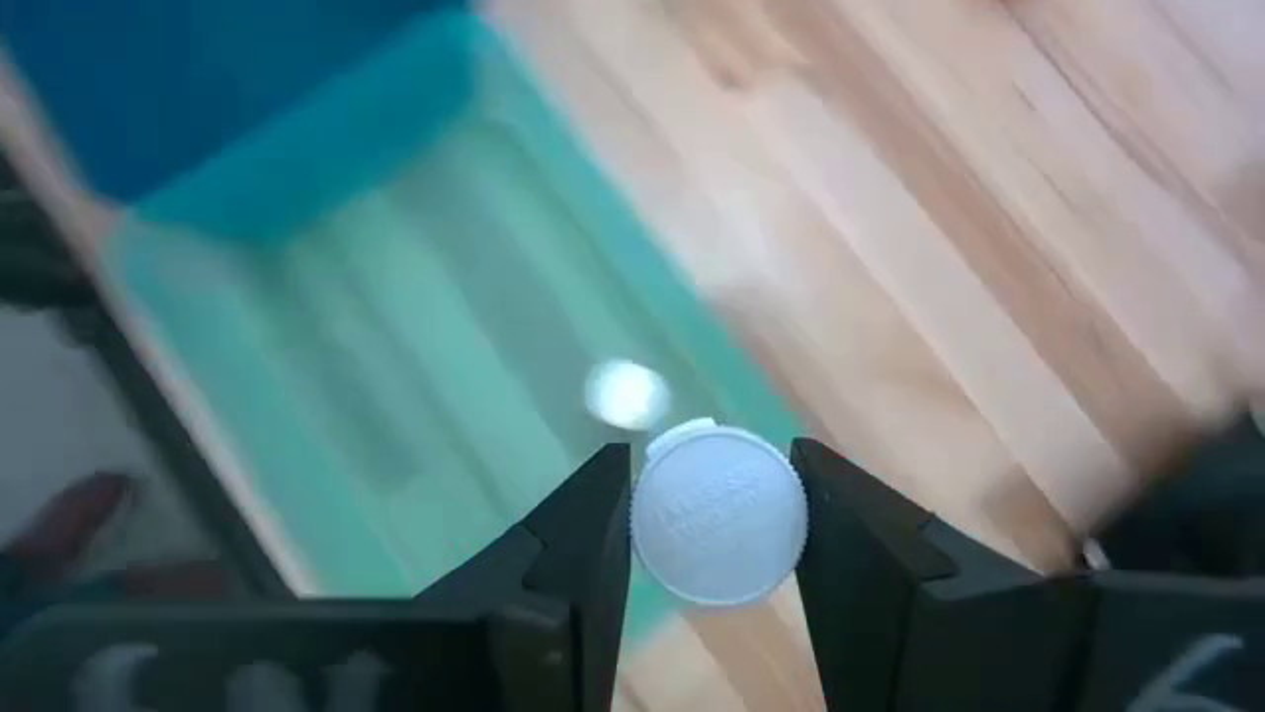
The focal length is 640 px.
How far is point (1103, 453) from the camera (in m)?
0.302
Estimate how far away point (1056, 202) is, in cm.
32.2
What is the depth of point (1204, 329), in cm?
31.1
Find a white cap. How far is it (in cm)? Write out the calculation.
Position in the image: (718, 491)
Opposite edges: (691, 599), (747, 432)
Apparent size = √((747 - 691)² + (599 - 432)²) = 176 px
Physical size ≈ 2.5 cm
Distance = focal length × physical size / apparent size = 640 × 2.5 / 176 = 9.1 cm
